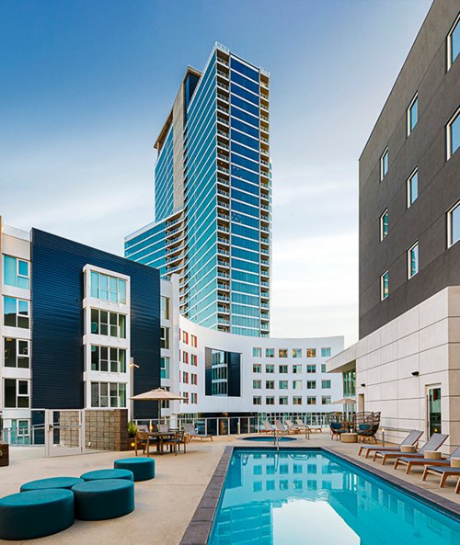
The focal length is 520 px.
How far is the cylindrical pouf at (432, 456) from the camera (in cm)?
1168.0
